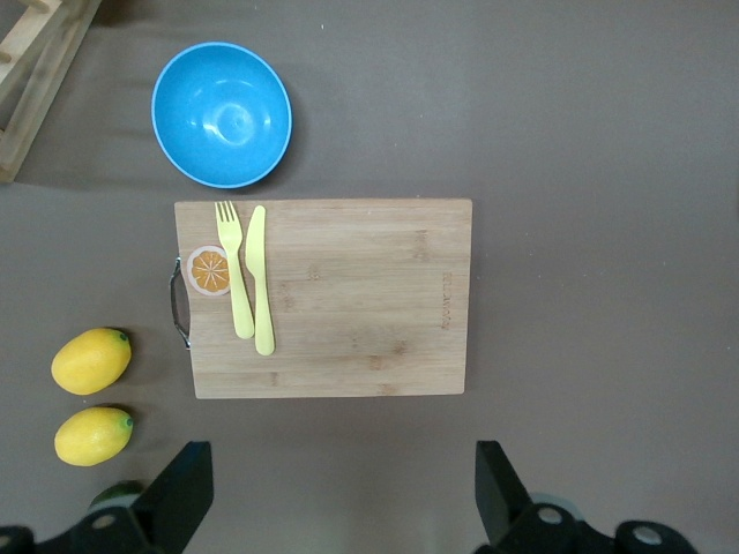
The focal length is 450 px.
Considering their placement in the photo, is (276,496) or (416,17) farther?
(276,496)

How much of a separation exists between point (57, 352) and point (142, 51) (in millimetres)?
360

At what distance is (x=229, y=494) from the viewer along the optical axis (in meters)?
0.58

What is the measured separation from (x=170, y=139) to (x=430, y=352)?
36.3 centimetres

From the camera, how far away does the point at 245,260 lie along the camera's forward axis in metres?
0.50

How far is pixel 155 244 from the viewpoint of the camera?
50.7cm

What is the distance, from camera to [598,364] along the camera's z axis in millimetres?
560

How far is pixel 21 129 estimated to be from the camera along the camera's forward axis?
0.46 metres

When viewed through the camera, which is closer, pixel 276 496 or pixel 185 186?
pixel 185 186

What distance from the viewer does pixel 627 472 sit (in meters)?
0.60

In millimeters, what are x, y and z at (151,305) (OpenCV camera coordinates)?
(-260, 27, 523)

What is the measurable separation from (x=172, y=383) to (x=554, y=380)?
475 millimetres

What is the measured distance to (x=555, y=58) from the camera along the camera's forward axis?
1.564ft

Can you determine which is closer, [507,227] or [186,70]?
[186,70]

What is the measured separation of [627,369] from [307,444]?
0.42 m

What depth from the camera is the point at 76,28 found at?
44.3 centimetres

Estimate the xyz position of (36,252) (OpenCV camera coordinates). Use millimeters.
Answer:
(-383, -34, 504)

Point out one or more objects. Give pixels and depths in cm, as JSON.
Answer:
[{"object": "lemons", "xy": [90, 360], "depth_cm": 48.2}]
